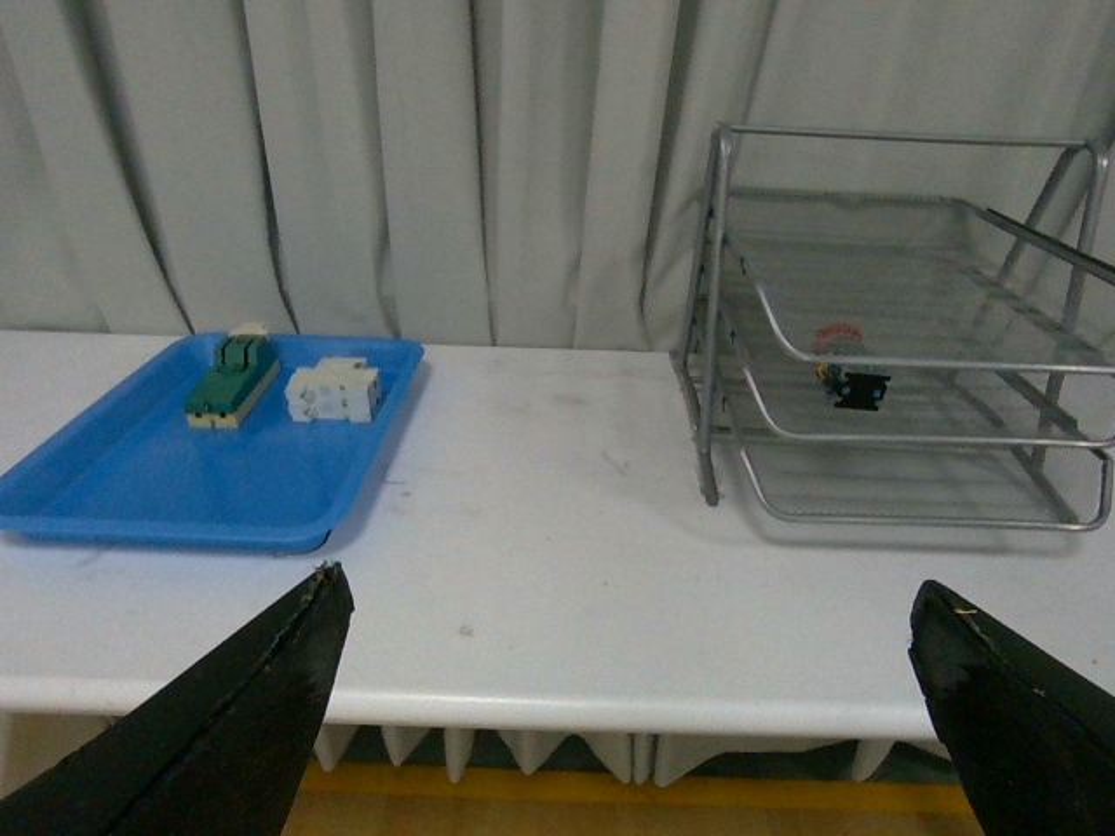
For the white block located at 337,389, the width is eight centimetres.
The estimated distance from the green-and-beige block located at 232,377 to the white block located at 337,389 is eleven centimetres.
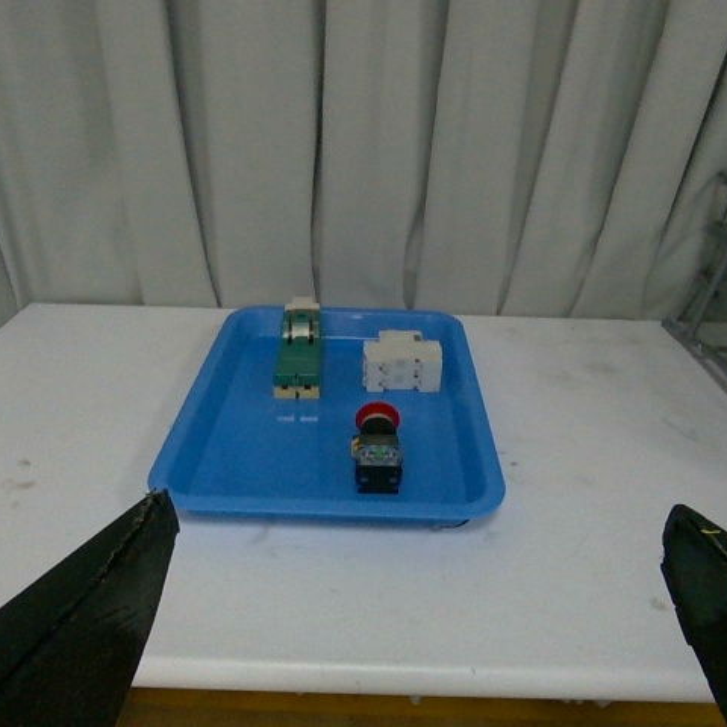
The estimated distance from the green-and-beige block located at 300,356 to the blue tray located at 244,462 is fourteen centimetres.
